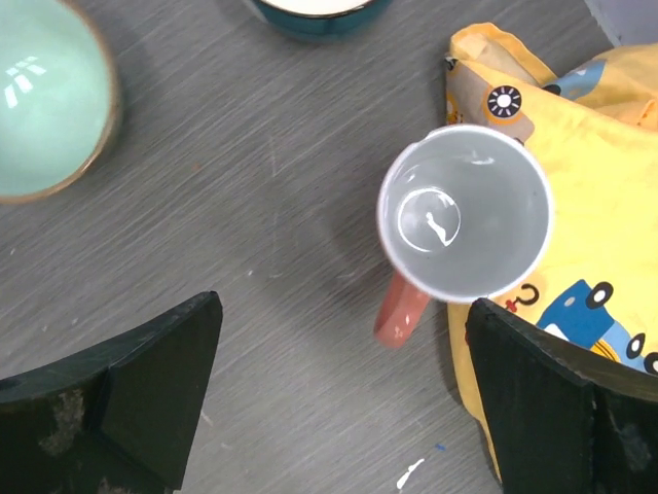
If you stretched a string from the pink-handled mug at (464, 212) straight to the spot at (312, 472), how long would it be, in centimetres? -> 20.7 centimetres
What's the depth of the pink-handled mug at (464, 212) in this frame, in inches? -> 11.1 inches
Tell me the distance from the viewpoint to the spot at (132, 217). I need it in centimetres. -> 31.1 centimetres
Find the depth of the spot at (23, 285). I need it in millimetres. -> 315 millimetres
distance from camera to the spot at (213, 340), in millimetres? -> 143 millimetres
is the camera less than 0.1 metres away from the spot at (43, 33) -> no
